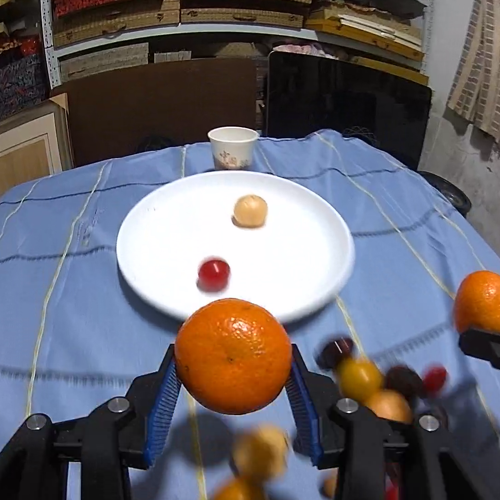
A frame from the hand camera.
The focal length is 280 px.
- Suppose a cable pulls the orange fruit near (232, 349) and the paper cup toward the lens at the same speed. Does the orange fruit near (232, 349) arrive first?
- Yes
- To drag a selection box from the center of the paper cup to the center of the orange fruit near (232, 349) in top-origin pixel coordinates, would the y displacement be negative or positive?
- Positive
